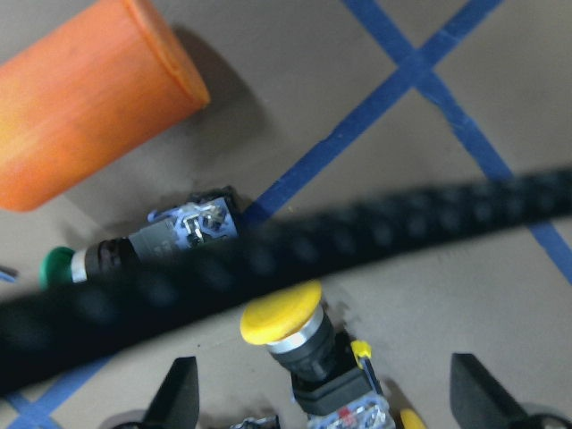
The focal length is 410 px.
direction to move the yellow-capped button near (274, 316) to reach the orange cylinder, left or right: left
the on-screen vertical direction for getting the orange cylinder to the yellow-capped button is down
